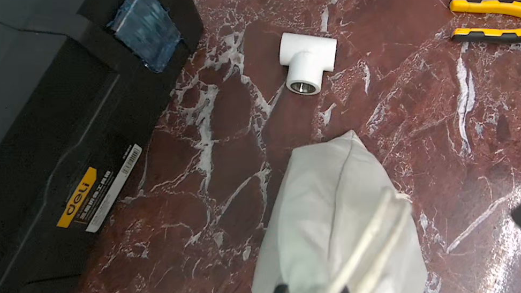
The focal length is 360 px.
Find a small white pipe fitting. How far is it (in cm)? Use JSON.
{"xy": [307, 53], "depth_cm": 39.0}
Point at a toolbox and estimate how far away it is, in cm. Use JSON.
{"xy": [0, 40], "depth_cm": 24.1}
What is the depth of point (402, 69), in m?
0.417
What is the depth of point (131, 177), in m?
0.389
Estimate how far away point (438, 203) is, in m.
0.367
